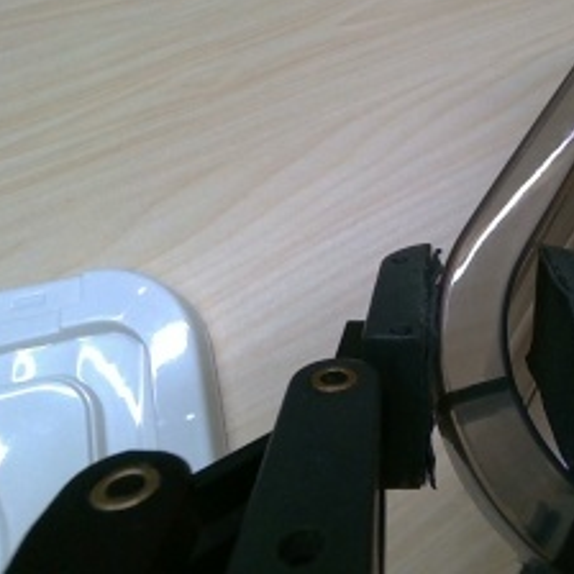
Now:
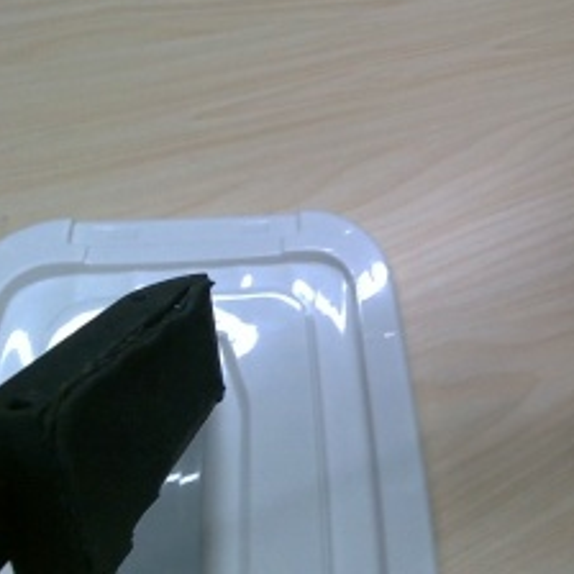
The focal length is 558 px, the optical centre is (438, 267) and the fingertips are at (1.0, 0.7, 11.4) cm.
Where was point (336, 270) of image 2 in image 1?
[132, 339]
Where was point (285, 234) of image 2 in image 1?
[66, 304]
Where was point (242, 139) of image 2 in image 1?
[24, 186]
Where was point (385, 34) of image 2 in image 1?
[207, 25]
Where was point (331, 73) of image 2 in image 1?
[139, 84]
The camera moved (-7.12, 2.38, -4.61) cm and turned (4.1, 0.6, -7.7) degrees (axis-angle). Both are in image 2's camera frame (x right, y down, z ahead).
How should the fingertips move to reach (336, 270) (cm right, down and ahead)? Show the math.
Same point in image 1: (132, 339)
Lens distortion: small
Corrected for the turn = (132, 339) rotated by (-4.1, -0.6, 7.7) degrees = (112, 338)
Parallax in x = 112 - 336 = -224 px
Pixels from centre = 112 - 438 = -326 px
Depth = (focal length * move right - pixels from centre * move ahead) / parallax = (558 * (-7.12) - (-326) * (-4.61)) / (-224) = (-3972.96 - 1502.86) / (-224) = -5475.82 / (-224) = 24.4 cm
Right of the camera = (x - centre x) * depth / focal length = (336 - 438) * 24.4 / 558 = -4.5 cm
Down from the camera = (y - centre y) * depth / focal length = (270 - 267) * 24.4 / 558 = 0.1 cm
Offset = (right, down, depth) - fingertips = (-4.5, 0.1, 24.4) - (1.0, 0.7, 11.4) = (-5.5, -0.6, 13.0) cm
Is that point where the fingertips would close? no
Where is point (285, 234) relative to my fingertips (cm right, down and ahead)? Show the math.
Same point in image 1: (66, 304)
Lens distortion: small
Corrected for the turn = (66, 304) rotated by (-4.1, -0.6, 7.7) degrees = (52, 293)
Parallax in x = 52 - 285 = -233 px
Pixels from centre = 52 - 438 = -386 px
Depth = (focal length * move right - pixels from centre * move ahead) / parallax = (558 * (-7.12) - (-386) * (-4.61)) / (-233) = (-3972.96 - 1779.46) / (-233) = -5752.42 / (-233) = 24.7 cm
Right of the camera = (x - centre x) * depth / focal length = (285 - 438) * 24.7 / 558 = -6.8 cm
Down from the camera = (y - centre y) * depth / focal length = (234 - 267) * 24.7 / 558 = -1.5 cm
Offset = (right, down, depth) - fingertips = (-6.8, -1.5, 24.7) - (1.0, 0.7, 11.4) = (-7.8, -2.2, 13.3) cm
Is that point where the fingertips would close? no
